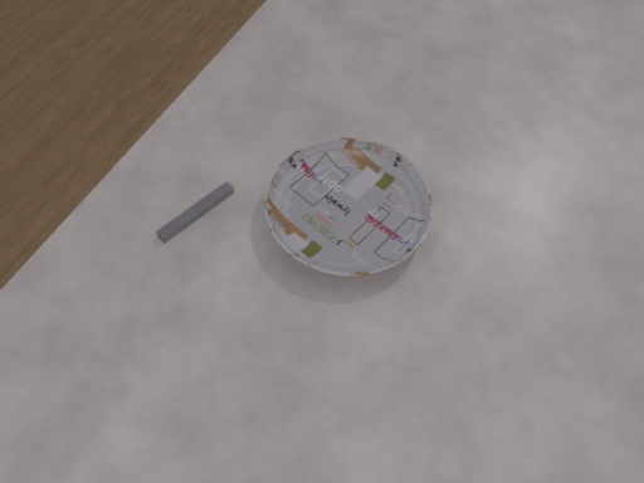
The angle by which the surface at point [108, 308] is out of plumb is 90°.
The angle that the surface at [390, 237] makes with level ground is 0°.
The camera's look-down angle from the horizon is 58°.
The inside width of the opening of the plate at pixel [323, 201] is 16.6 cm.
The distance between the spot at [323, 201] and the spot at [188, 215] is 14.1 cm.
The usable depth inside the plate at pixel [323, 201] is 2.1 cm.
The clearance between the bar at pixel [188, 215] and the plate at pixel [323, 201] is 4.0 cm.
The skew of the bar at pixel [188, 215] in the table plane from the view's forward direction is 44°.
